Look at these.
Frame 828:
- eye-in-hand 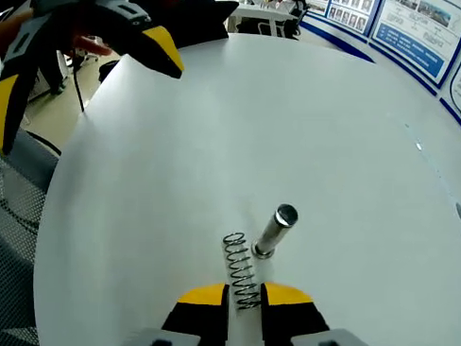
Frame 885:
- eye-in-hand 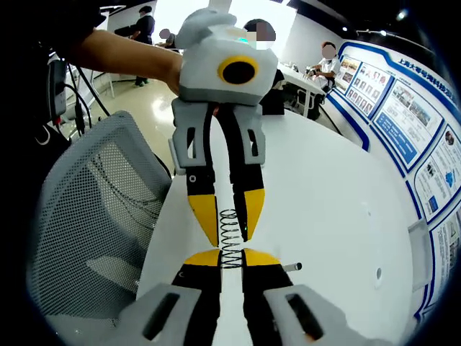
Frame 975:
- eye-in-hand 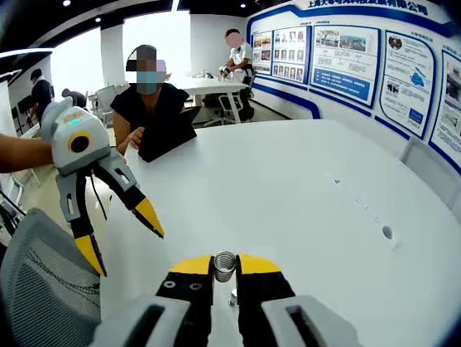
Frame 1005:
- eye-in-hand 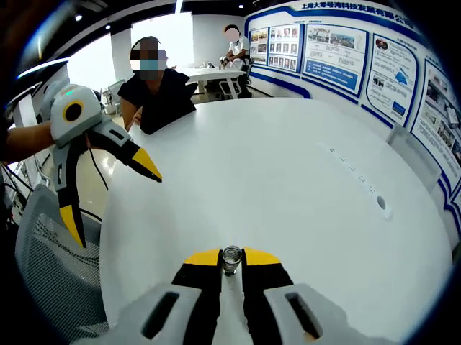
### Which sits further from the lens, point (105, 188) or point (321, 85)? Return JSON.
{"estimate": "point (321, 85)"}

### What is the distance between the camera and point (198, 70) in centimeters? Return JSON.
{"estimate_cm": 220.8}

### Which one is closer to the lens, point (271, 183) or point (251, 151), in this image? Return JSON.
{"estimate": "point (271, 183)"}

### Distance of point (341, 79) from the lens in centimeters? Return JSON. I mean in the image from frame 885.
{"estimate_cm": 249.2}

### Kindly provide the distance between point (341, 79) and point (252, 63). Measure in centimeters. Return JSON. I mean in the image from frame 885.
{"estimate_cm": 435.1}

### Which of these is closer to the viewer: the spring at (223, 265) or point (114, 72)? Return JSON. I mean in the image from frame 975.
{"estimate": "spring at (223, 265)"}

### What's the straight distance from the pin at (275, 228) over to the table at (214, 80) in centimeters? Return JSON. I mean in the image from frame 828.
{"estimate_cm": 26.5}

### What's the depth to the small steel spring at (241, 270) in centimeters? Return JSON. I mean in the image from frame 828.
{"estimate_cm": 12.3}

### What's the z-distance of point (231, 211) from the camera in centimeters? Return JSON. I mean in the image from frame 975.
{"estimate_cm": 35.1}

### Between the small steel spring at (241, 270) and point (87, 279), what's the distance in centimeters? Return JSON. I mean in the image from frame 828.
{"estimate_cm": 12.0}

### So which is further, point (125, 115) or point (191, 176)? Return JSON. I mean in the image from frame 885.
{"estimate": "point (125, 115)"}

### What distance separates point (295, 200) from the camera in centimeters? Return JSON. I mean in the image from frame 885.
{"estimate_cm": 31.5}

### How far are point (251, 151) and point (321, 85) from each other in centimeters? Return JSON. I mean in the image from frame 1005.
{"estimate_cm": 244.8}

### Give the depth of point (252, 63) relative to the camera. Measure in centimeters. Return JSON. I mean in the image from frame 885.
{"estimate_cm": 8.1}

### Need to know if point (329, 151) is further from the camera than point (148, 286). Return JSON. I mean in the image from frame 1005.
{"estimate": true}

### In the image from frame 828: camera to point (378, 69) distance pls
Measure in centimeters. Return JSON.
{"estimate_cm": 56.9}

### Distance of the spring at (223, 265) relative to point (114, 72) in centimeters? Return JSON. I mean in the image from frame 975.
{"estimate_cm": 483.0}

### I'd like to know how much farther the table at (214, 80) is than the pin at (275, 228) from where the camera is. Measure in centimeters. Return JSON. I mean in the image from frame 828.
{"estimate_cm": 19.6}

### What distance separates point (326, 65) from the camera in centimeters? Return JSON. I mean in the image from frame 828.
{"estimate_cm": 41.6}

